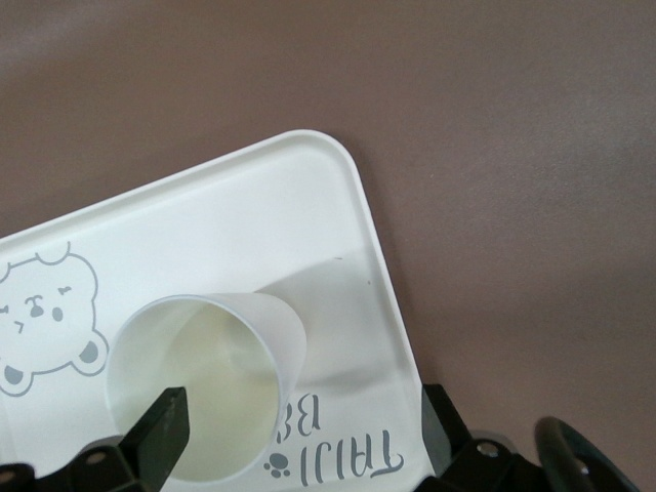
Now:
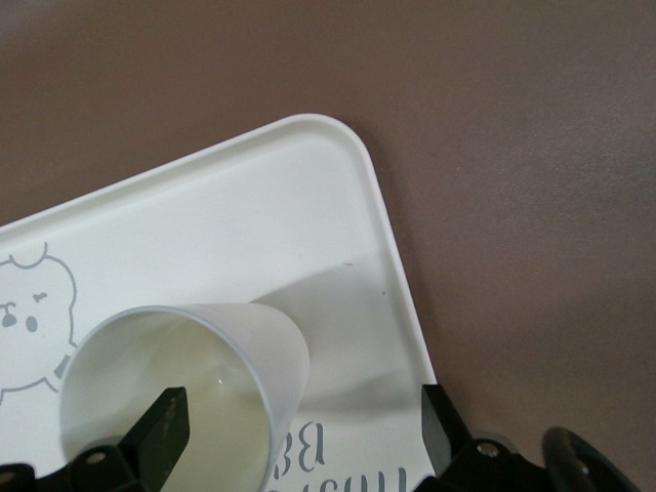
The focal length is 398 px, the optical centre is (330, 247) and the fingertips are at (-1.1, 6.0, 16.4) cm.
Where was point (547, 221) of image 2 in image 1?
[506, 221]
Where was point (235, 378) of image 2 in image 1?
[242, 357]
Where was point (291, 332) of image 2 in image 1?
[291, 317]
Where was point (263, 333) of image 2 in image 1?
[269, 316]
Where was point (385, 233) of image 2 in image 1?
[370, 232]
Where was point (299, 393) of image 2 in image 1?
[298, 369]
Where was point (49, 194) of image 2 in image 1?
[70, 198]
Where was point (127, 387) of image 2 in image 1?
[154, 370]
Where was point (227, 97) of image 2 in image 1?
[229, 114]
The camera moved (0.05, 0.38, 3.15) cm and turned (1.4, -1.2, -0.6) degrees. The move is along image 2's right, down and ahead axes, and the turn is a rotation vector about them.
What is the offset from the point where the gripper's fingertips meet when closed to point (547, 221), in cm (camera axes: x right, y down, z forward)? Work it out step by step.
In image 1: (506, 221)
Lens distortion: small
Without the rotation = (506, 221) rotated by (-1.4, 1.2, 0.6) degrees = (516, 232)
Shift in x = 516 - 547 = -31 px
Pixels from centre = 516 - 330 = 186 px
Depth = (focal length × move right - pixels from centre × move ahead) / shift = (398 × 0.05 - 186 × 3.15) / (-31) = (19.9 - 585.9) / (-31) = -566 / (-31) = 18.3 cm
Right of the camera = (x - centre x) × depth / focal length = (547 - 330) × 18.3 / 398 = 10.0 cm
Down from the camera = (y - centre y) × depth / focal length = (221 - 247) × 18.3 / 398 = -1.2 cm
Offset = (right, down, depth) - fingertips = (10.0, -1.2, 18.3) - (-1.1, 6.0, 16.4) = (11.1, -7.2, 1.9) cm
Between the fingers? no
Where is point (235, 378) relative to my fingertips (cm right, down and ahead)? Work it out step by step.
In image 1: (242, 357)
Lens distortion: small
Without the rotation = (242, 357) rotated by (-1.4, 1.2, 0.6) degrees = (249, 366)
Shift in x = 249 - 235 = 14 px
Pixels from centre = 249 - 330 = -81 px
Depth = (focal length × move right - pixels from centre × move ahead) / shift = (398 × 0.05 - (-81) × 3.15) / 14 = (19.9 - (-255.15)) / 14 = 275.05 / 14 = 19.6 cm
Right of the camera = (x - centre x) × depth / focal length = (235 - 330) × 19.6 / 398 = -4.7 cm
Down from the camera = (y - centre y) × depth / focal length = (378 - 247) × 19.6 / 398 = 6.5 cm
Offset = (right, down, depth) - fingertips = (-4.7, 6.5, 19.6) - (-1.1, 6.0, 16.4) = (-3.6, 0.5, 3.2) cm
Between the fingers? no
